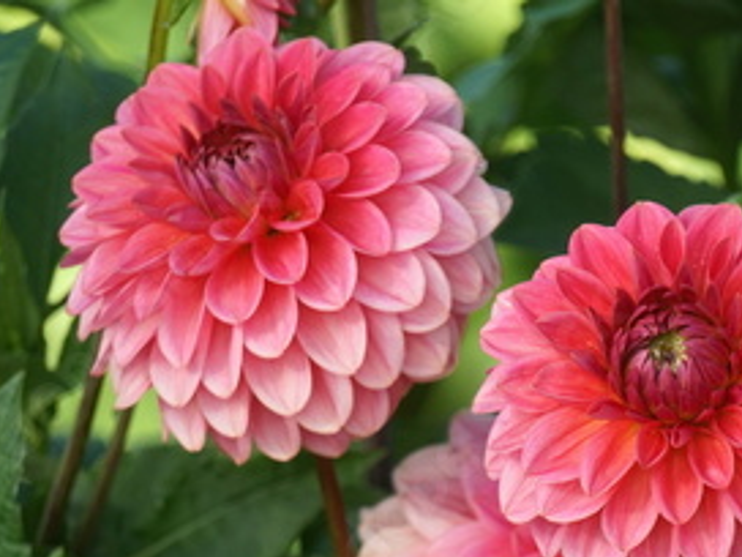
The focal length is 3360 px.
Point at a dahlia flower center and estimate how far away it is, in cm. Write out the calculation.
Position in the image: (669, 356)
Edges: (626, 296), (705, 413)
Span in pixels = sqrt((705 - 626)**2 + (413 - 296)**2) = 141 px
True span ~ 3.0 cm
Depth = focal length * true span / span in pixels = 3360 * 3.0 / 141 = 71.5 cm
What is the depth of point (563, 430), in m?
0.703
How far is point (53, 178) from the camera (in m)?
0.932
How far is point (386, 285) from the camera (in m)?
0.762
